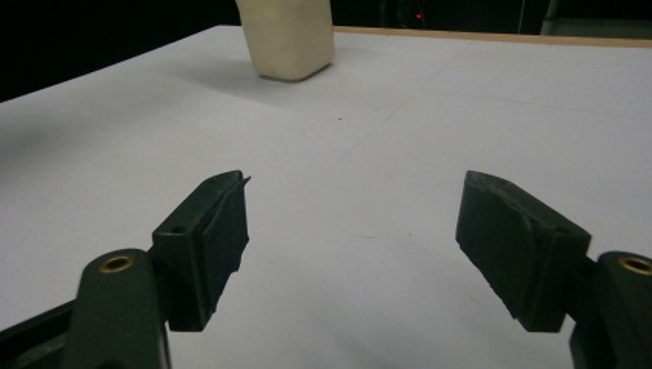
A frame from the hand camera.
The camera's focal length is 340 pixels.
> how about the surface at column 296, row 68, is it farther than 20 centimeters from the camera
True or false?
True
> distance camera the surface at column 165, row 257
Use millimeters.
It's roughly 69 millimeters from the lens.
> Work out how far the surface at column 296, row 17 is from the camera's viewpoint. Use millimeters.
Around 330 millimeters.
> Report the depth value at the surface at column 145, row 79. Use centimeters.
Its depth is about 46.1 centimeters.
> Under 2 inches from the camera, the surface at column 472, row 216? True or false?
False
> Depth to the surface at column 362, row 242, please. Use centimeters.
That's 17.9 centimeters.
